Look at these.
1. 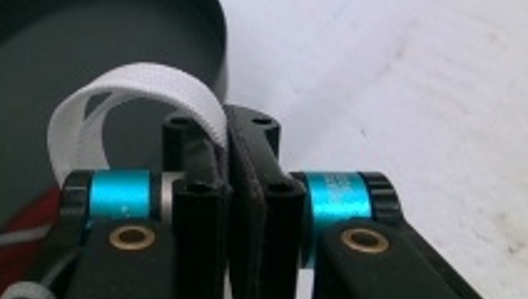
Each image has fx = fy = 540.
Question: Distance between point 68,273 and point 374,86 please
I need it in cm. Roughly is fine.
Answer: 23cm

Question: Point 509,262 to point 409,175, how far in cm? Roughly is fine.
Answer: 5cm

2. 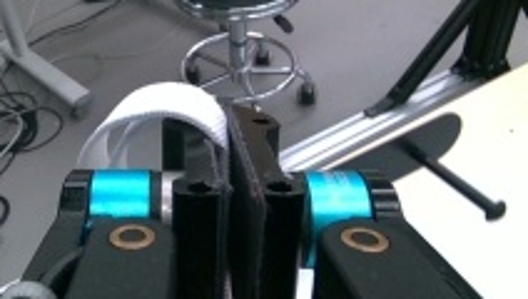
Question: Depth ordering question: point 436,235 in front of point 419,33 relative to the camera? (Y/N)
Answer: Y

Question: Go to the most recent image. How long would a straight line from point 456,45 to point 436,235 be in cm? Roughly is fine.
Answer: 143cm

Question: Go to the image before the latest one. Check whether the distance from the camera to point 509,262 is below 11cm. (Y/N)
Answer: N

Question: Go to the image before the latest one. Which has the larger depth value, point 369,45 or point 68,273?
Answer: point 369,45

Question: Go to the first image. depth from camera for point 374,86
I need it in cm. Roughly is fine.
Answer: 28cm

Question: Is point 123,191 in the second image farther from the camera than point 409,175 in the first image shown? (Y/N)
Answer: N

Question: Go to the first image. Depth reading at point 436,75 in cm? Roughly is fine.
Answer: 28cm

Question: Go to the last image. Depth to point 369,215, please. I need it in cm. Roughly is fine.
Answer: 9cm

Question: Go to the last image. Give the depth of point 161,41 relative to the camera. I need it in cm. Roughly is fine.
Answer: 189cm

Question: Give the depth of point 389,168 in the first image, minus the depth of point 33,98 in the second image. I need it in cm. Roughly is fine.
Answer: -141cm

